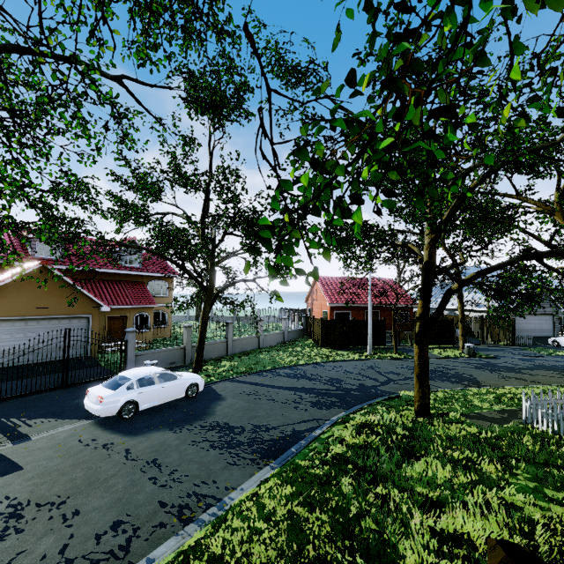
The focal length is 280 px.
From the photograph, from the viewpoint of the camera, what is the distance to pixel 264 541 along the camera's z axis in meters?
5.07

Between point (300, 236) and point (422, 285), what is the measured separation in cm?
926

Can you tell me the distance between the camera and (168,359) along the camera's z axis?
17359 mm

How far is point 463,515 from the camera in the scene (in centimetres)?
546

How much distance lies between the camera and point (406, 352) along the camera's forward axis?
933 inches

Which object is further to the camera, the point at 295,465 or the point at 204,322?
the point at 204,322

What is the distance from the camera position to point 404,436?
9.16 metres

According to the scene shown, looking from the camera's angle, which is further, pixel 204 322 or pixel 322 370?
pixel 322 370

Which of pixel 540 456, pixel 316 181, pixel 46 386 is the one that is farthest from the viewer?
pixel 46 386

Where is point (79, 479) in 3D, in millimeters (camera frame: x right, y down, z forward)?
(-4889, 4782, 6816)

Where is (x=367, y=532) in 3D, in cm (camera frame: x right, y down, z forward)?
(156, 454, 511)

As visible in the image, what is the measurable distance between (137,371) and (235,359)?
8801 mm

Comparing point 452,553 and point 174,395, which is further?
point 174,395

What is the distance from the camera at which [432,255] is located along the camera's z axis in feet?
32.9

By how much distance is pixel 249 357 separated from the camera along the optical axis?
2038 cm

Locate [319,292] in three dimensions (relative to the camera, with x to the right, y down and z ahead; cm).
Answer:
(461, 125, 3469)

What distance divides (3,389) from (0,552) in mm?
10578

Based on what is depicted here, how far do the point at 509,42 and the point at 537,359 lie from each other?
2827 cm

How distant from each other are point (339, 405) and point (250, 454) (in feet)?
16.5

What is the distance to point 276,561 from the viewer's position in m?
4.68

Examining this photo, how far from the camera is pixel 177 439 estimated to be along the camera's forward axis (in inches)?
347

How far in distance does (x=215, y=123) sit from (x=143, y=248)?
8.14 m

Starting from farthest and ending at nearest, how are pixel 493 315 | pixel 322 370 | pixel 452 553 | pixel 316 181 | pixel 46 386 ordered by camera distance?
pixel 322 370
pixel 46 386
pixel 493 315
pixel 452 553
pixel 316 181
